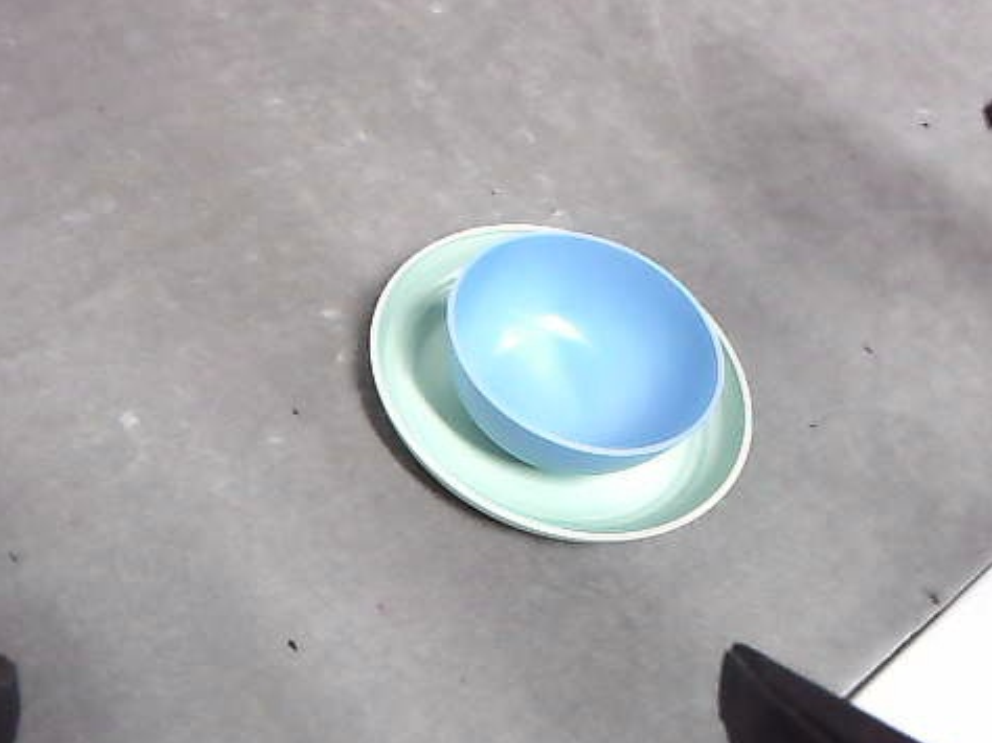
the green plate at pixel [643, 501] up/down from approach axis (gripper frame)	Down by 119 mm
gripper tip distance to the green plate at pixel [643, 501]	375 mm
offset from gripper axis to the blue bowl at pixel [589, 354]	Right by 113 mm, then down by 59 mm
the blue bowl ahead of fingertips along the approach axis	387 mm
